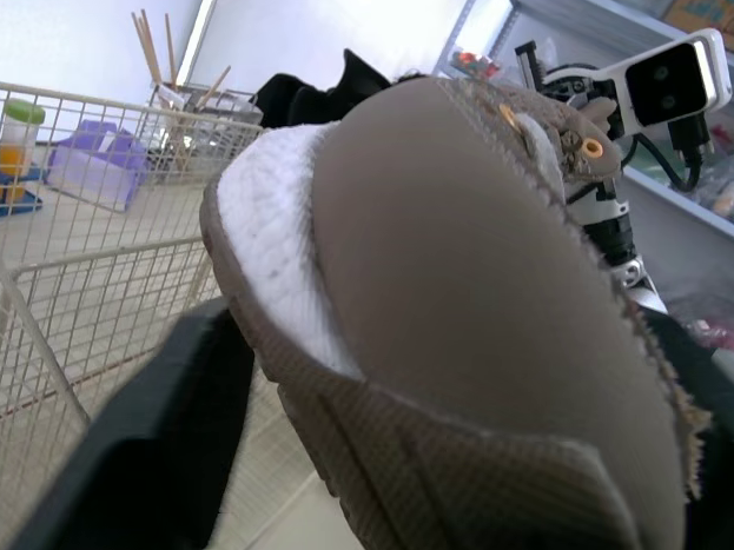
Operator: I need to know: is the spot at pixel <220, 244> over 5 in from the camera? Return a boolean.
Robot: False
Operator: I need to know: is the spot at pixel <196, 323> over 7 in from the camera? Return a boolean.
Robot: False
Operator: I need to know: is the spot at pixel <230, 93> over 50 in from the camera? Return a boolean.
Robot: False
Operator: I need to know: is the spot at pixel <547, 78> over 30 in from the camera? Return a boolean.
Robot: False
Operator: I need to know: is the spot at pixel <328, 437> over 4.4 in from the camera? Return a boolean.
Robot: False
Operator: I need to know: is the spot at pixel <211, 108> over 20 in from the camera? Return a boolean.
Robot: True
